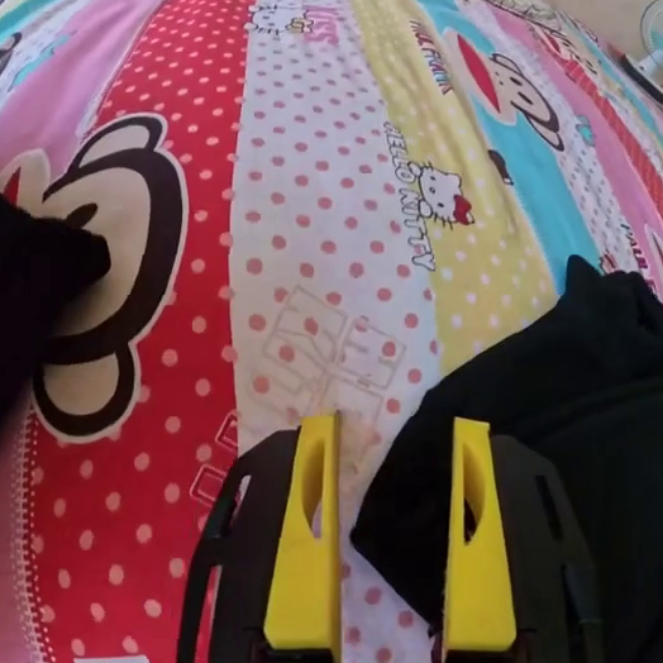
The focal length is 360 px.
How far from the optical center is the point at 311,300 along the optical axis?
0.20 m

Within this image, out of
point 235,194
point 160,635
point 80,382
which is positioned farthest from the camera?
point 235,194

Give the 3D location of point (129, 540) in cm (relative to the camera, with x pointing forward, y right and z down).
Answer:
(13.1, -9.6, 8.6)

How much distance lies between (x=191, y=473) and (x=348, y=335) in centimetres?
10.5

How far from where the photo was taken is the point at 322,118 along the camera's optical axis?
25.9 cm

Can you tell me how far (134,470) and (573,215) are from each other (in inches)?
16.54

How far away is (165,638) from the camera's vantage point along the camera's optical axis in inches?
4.47

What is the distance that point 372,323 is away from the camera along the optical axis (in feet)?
0.66

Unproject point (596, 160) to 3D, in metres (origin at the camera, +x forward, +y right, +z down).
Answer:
(0.394, 0.346, -0.268)

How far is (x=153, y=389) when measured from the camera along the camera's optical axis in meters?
0.16

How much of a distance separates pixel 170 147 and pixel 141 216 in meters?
0.06

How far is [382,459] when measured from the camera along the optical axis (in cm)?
17.1

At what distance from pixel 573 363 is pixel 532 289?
6.9 centimetres

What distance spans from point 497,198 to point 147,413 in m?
0.30

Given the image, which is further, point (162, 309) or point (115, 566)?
point (162, 309)

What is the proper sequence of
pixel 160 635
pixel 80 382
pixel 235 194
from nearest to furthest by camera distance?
pixel 160 635 → pixel 80 382 → pixel 235 194

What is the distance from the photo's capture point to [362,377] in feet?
0.61

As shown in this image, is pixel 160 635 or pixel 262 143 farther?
pixel 262 143

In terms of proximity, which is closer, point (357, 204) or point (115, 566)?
point (115, 566)

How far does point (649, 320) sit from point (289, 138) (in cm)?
32.3

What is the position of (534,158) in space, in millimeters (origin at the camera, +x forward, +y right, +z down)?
(332, 204, -200)

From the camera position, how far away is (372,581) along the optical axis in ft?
0.47

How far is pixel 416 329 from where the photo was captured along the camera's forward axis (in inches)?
8.10
